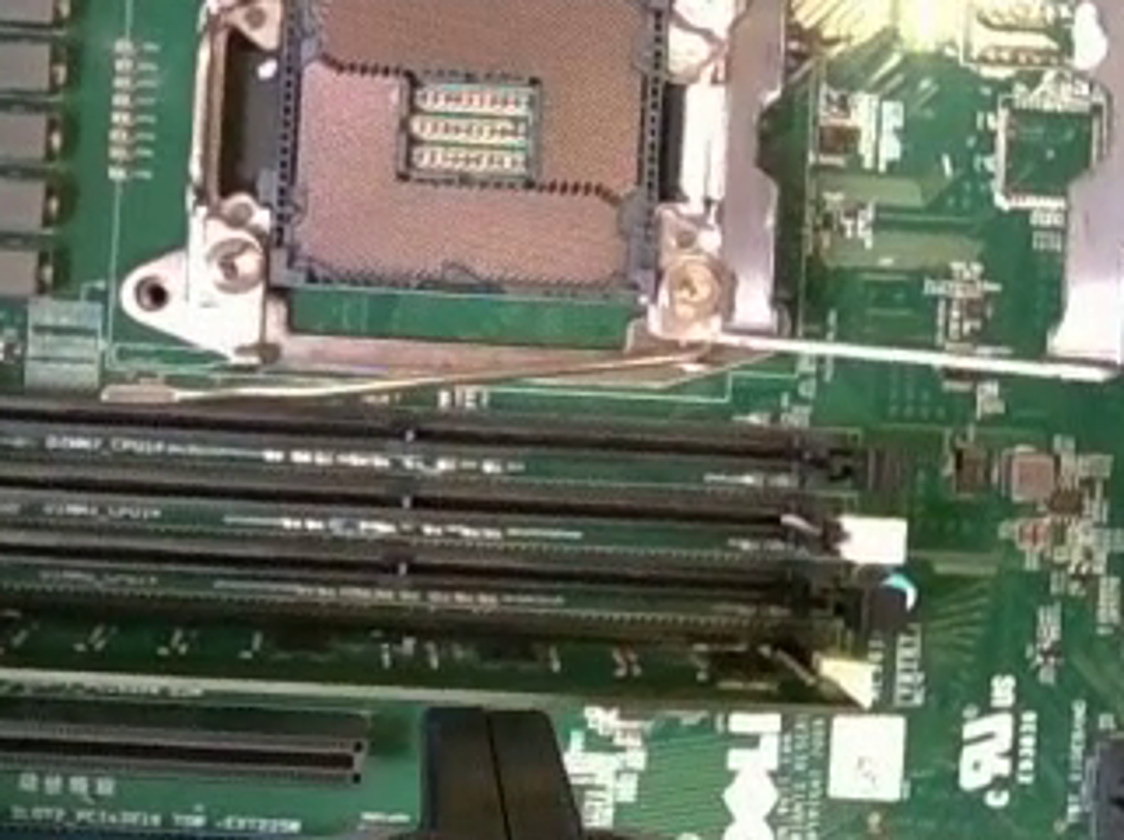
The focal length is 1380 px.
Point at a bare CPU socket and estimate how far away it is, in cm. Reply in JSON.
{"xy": [460, 141], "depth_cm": 21.6}
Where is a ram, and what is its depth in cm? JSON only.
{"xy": [351, 645], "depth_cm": 20.1}
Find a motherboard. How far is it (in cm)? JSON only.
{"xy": [1020, 715], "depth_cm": 21.6}
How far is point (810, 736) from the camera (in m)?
0.215
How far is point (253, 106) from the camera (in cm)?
21.4
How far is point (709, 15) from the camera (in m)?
0.212
